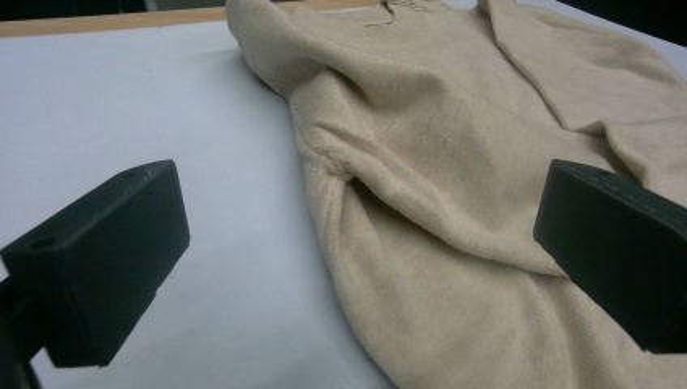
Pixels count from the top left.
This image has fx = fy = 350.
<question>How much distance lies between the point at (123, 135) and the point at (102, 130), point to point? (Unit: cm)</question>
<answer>1.3 cm</answer>
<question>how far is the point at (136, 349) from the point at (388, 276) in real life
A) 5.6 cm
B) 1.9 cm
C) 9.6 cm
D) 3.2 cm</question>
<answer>C)</answer>
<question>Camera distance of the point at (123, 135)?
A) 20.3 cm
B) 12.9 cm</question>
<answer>A)</answer>
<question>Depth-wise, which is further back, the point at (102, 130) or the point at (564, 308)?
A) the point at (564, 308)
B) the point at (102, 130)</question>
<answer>B)</answer>
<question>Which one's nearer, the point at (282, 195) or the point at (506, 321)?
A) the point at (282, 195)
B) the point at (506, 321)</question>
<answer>B)</answer>
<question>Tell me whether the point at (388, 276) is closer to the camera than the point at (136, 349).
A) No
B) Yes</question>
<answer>A)</answer>
